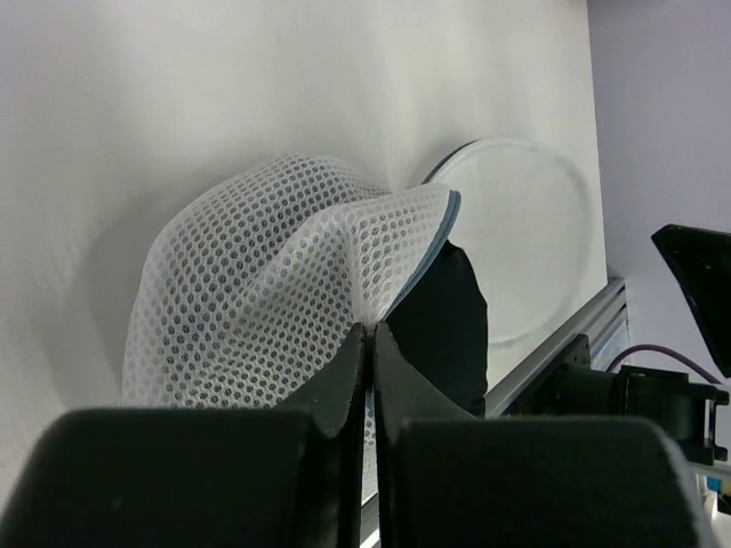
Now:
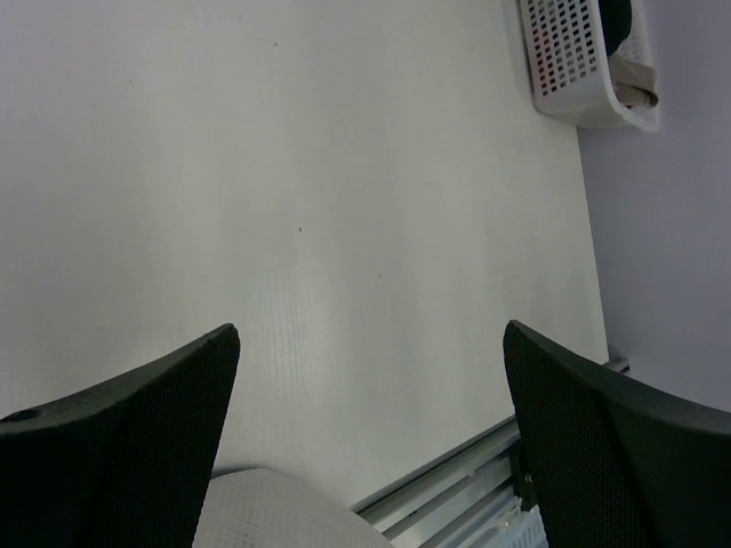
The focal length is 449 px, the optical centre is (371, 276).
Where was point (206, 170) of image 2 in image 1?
[62, 106]
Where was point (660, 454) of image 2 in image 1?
on the gripper
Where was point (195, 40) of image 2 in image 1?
out of view
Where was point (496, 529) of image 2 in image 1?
hidden
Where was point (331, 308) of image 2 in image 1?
hidden
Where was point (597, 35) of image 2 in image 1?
out of view
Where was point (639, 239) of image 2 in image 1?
[649, 134]
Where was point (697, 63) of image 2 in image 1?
out of view
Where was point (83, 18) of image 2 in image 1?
out of view
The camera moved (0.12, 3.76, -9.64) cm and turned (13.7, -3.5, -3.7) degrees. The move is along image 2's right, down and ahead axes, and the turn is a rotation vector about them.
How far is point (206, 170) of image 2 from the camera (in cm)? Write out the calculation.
Match in image 1: (62, 106)
Lens distortion: small
With the camera's turn undone = (62, 106) rotated by (-13.7, 3.5, 3.7) degrees = (125, 208)
Shift in x = 125 − 206 = -81 px
Pixels from centre = 125 − 371 = -246 px
Depth = (focal length × move right − pixels from centre × move ahead) / shift = (449 × 0.12 − (-246) × (-9.64)) / (-81) = (53.88 − 2371.44) / (-81) = -2317.56 / (-81) = 28.6 cm
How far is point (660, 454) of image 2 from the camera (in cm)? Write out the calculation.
Match in image 1: it moves with the camera, so can't triangulate
Depth ≈ 6.7 cm
